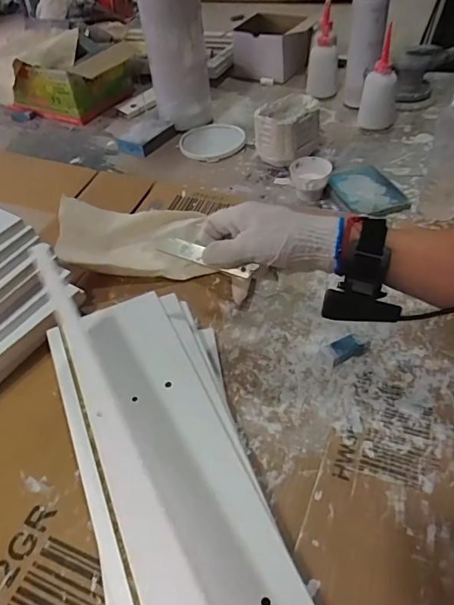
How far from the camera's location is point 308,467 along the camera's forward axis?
0.43 meters

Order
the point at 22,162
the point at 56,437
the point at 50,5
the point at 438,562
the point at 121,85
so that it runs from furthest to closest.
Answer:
the point at 50,5 > the point at 121,85 > the point at 22,162 > the point at 56,437 > the point at 438,562

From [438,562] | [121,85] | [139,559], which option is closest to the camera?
[139,559]

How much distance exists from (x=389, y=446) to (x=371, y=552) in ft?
0.33

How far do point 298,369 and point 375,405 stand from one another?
8.8cm

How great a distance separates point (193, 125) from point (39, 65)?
32.0 cm

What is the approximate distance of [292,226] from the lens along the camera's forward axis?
1.350 ft

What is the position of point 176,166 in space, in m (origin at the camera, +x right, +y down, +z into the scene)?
(-0.090, -0.245, 0.827)

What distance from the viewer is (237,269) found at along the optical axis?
445 millimetres

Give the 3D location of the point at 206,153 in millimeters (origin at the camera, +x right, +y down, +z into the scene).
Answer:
(-40, -283, 875)

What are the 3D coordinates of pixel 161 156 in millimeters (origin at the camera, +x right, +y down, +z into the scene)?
(-122, -272, 855)

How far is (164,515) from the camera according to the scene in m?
0.34

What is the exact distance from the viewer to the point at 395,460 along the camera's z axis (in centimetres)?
43.1

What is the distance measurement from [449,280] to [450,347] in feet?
0.52

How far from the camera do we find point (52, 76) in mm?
918

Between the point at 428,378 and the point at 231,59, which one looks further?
the point at 231,59

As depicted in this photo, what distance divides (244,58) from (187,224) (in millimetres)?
653

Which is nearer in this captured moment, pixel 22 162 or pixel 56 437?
pixel 56 437

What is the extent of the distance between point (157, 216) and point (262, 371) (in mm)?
281

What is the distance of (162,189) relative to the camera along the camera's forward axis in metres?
0.76

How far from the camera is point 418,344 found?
1.703 ft

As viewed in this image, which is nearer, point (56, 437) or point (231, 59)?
point (56, 437)

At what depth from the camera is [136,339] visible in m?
0.46
